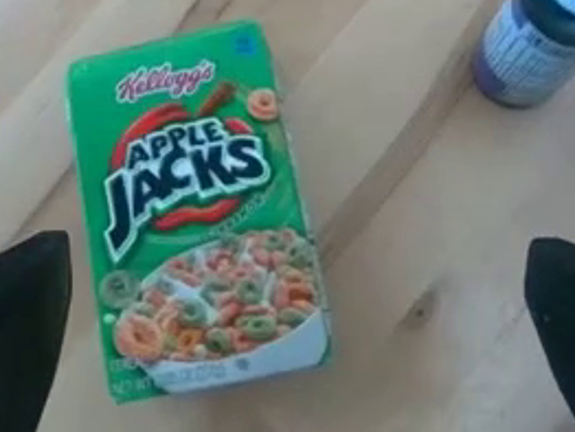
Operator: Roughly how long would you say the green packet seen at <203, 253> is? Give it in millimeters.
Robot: I'd put the green packet seen at <203, 253> at 118 mm.
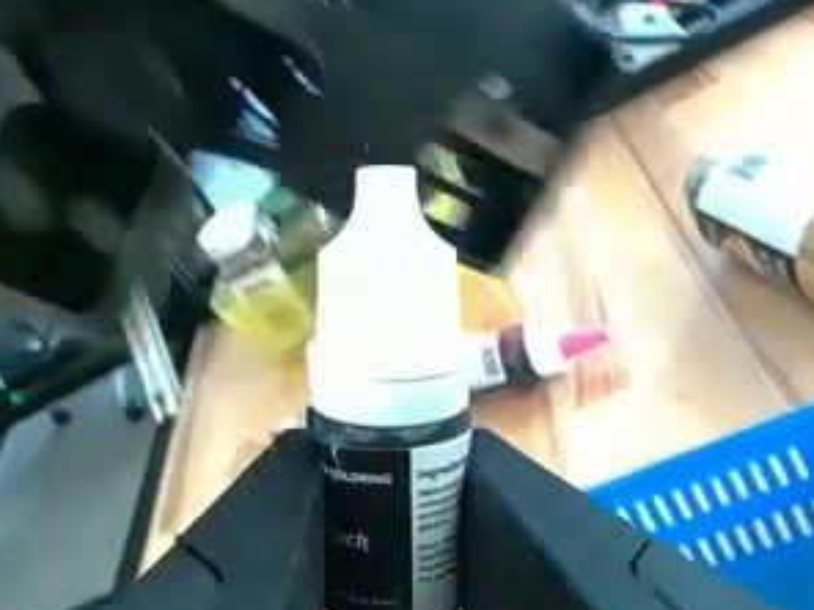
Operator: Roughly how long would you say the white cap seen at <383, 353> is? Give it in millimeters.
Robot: I'd put the white cap seen at <383, 353> at 26 mm.
